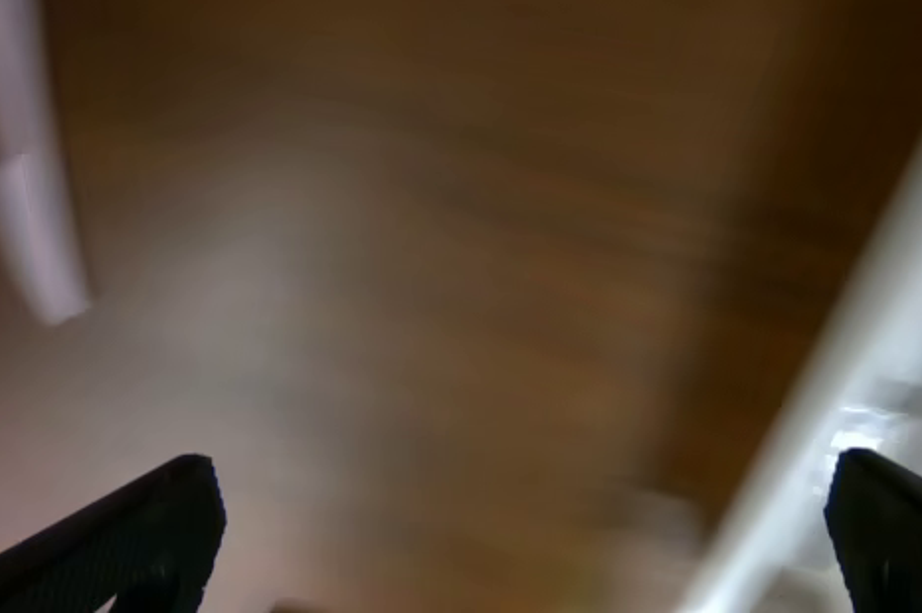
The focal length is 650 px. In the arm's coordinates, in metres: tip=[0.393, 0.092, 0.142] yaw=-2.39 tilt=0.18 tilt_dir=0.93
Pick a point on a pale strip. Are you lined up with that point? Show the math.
Pale strip: pixel (4, 119)
Spot straight below the gripper: (606, 157)
Error right in the picture ~ -0.246 m
Error up in the picture ~ 0.001 m
Picture right, in the arm's axes = (cos(yaw), sin(yaw)) = (cos(-2.39), sin(-2.39)) = (-0.731, -0.683)
Picture up, in the arm's axes = (-sin(yaw), cos(yaw)) = (0.683, -0.731)
Move = error right * picture right + error up * picture up = -0.246 * (-0.731, -0.683) + 0.001 * (0.683, -0.731) = (0.181, 0.167) m
New position = tip + move = (0.393, 0.092) + (0.181, 0.167) = (0.574, 0.259) m
Distance to move = sqrt(0.181**2 + 0.167**2) = 0.246 m
Lined up (within 0.02 m)? 0.246 >= 0.02, so no
